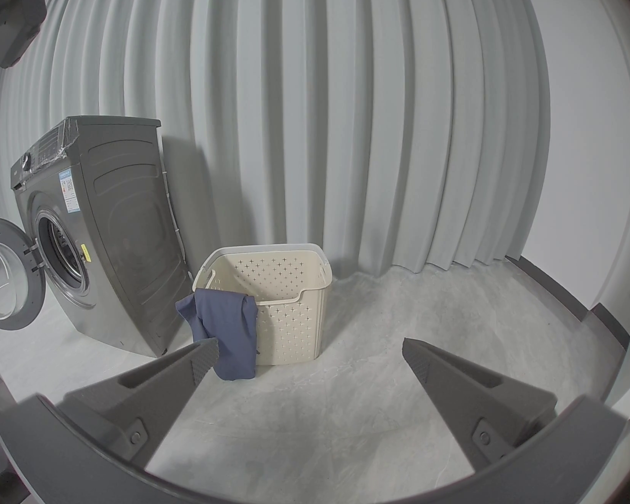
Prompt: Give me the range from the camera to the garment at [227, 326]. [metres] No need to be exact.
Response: Around 0.45 metres.

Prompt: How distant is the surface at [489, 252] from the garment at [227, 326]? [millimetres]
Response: approx 1586 millimetres

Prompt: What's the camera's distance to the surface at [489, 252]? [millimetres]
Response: Approximately 1124 millimetres.

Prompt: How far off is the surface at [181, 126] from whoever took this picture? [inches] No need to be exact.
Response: 26 inches from the camera.

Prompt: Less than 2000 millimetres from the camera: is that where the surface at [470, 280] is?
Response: yep

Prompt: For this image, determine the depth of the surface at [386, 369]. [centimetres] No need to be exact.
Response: I'd say 62 centimetres.

